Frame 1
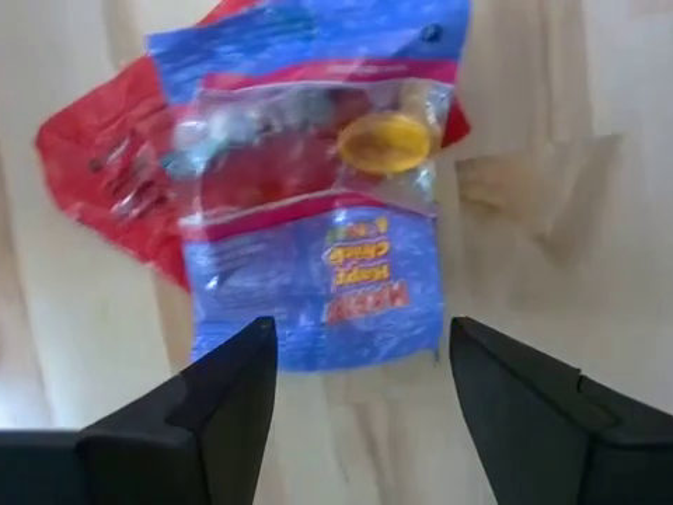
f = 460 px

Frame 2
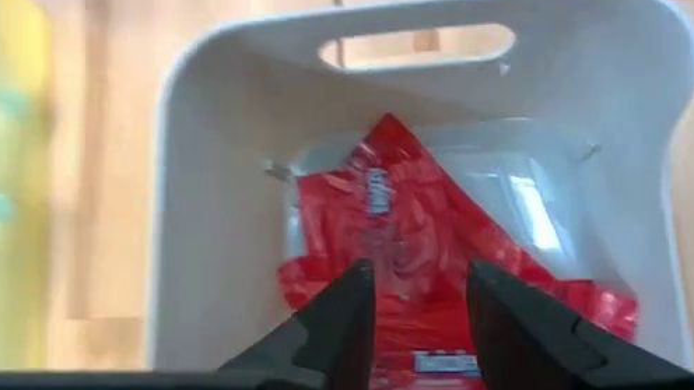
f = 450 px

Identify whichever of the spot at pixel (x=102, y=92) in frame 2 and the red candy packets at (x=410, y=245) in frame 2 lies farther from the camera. the spot at pixel (x=102, y=92) in frame 2
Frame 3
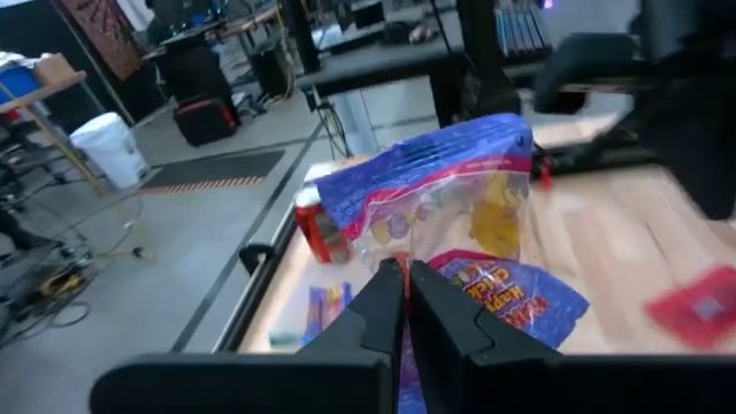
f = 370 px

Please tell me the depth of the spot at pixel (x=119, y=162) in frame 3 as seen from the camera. 3516 mm
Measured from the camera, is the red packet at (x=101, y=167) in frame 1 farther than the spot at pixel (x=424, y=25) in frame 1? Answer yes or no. yes
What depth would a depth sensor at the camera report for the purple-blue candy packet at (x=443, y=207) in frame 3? 125 mm
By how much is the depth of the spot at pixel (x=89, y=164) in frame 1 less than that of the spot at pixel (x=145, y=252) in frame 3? 2421 mm
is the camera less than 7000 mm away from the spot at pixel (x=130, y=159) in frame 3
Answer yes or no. yes
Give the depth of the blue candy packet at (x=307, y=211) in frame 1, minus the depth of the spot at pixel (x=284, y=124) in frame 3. -3669 mm
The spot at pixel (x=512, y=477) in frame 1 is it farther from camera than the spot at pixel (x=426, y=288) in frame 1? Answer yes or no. no
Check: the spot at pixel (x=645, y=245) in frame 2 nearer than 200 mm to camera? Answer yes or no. yes
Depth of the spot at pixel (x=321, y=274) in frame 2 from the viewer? 172 mm
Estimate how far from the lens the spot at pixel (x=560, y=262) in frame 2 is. 169 mm
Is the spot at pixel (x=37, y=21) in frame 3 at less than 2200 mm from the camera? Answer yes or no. no
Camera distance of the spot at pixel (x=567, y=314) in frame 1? 119 mm
